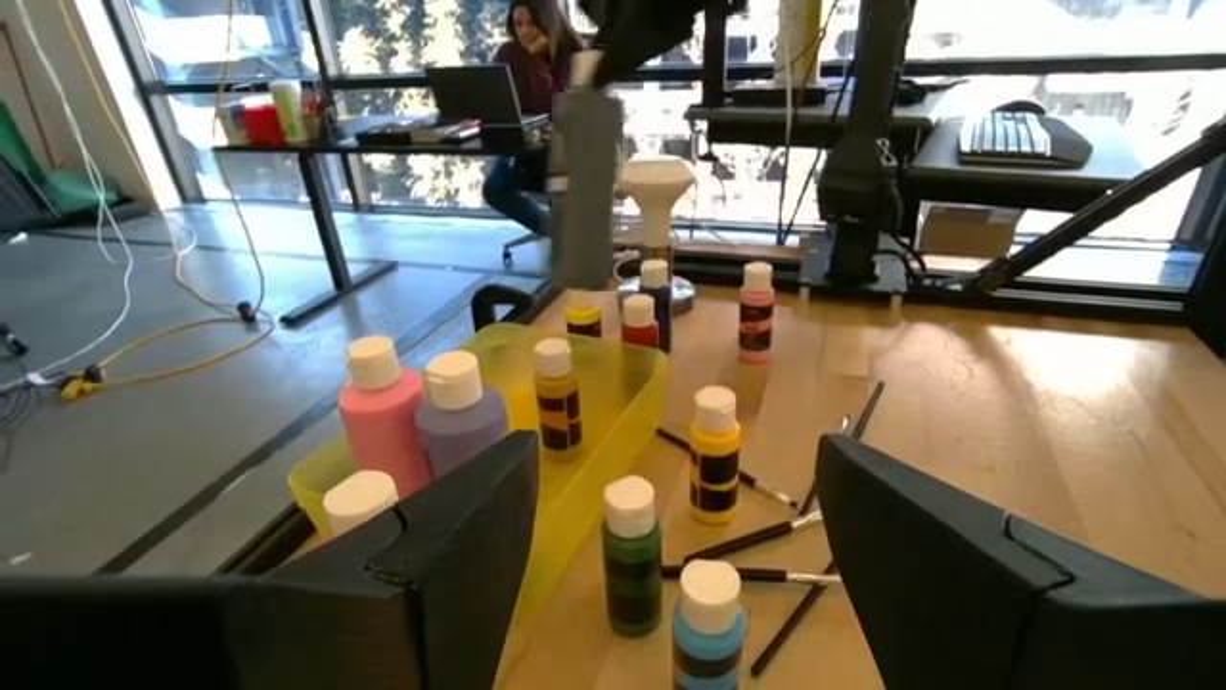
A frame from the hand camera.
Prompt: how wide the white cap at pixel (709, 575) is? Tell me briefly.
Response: That'd be about 2.4 cm.

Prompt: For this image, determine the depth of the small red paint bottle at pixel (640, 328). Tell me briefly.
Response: The depth is 55.8 cm.

